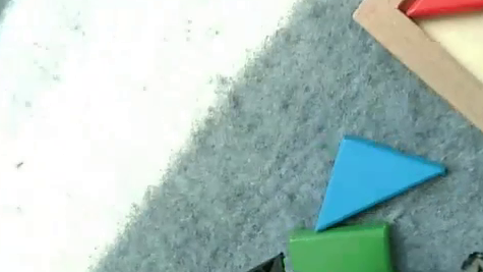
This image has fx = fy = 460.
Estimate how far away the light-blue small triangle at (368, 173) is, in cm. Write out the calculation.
Actual span ≈ 2.4 cm
Endpoints: (352, 137), (382, 202)
Apparent span = √((382 − 352)² + (202 − 137)²) = 72 px
Depth = focal length × actual span / apparent span = 460 × 2.4 / 72 = 15.3 cm
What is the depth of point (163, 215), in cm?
18.2
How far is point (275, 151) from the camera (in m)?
0.165
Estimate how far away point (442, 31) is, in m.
0.140
